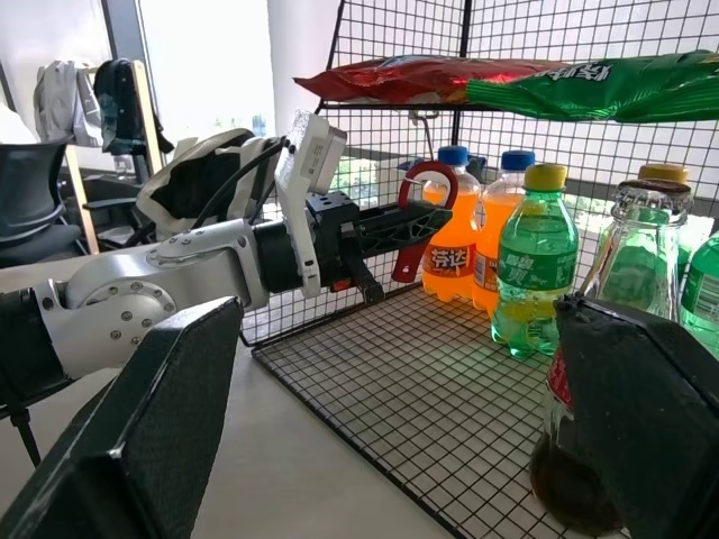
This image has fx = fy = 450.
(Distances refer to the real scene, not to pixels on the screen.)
Question: what is distance between the spot at x=363, y=286 and the spot at x=680, y=188
Tell me briefly.
Answer: ~0.168 metres

Question: is the spot at x=680, y=188 behind the spot at x=433, y=272 depth-wise
Answer: nope

Question: From the camera, how far is the spot at x=520, y=230? Tell me briefly.
Answer: It's roughly 0.334 metres from the lens.

Question: Which of the spot at x=627, y=217 and the spot at x=328, y=427 is the camera farther from? Tell me briefly.
Answer: The spot at x=328, y=427, it's more distant.

Question: Range to the spot at x=363, y=286? Tell me briefly.
Answer: I'd say 0.279 metres.

Question: Is the spot at x=409, y=181 nearer than 0.7 metres to the camera or not?
Answer: yep

